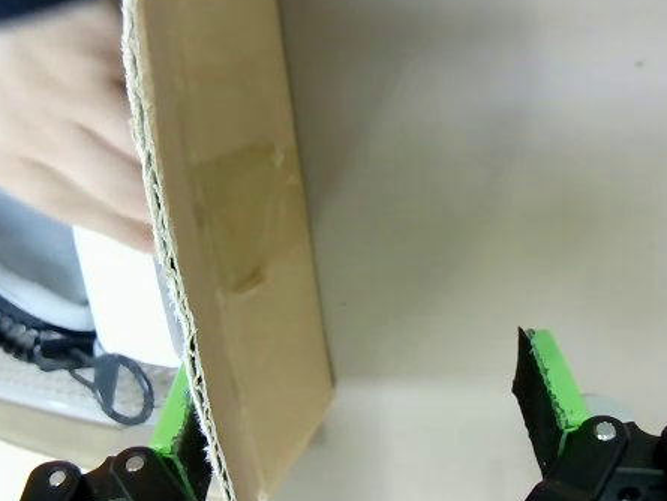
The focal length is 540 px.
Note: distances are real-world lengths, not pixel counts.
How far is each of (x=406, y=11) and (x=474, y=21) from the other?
33 millimetres

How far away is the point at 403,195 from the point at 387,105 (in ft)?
0.15

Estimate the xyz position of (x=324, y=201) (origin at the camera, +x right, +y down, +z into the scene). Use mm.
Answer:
(-5, -26, 287)

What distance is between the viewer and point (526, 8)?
225 millimetres

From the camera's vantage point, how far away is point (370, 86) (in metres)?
0.26

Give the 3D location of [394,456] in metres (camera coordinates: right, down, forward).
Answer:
(0.037, 0.126, 0.318)

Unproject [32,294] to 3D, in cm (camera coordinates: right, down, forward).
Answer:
(-16.5, 2.5, 26.9)

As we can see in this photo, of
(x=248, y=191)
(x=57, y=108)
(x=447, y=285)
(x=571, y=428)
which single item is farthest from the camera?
(x=447, y=285)

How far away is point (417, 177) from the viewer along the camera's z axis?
0.27 meters

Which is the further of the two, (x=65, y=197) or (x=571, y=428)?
(x=65, y=197)

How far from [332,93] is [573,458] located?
0.22 m

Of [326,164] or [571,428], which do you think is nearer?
[571,428]

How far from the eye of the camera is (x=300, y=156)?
0.28m

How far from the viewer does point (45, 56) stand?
0.16 metres

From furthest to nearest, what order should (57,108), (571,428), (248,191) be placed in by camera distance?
1. (248,191)
2. (57,108)
3. (571,428)

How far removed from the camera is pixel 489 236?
10.33 inches

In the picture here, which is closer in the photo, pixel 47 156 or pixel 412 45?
pixel 47 156

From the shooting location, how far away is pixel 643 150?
0.22 m

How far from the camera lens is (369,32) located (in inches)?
10.01

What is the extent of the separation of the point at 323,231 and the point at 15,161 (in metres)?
0.16

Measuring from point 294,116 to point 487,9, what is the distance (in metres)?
0.11

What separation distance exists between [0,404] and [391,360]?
0.942ft

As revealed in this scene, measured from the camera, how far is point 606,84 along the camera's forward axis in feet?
0.73
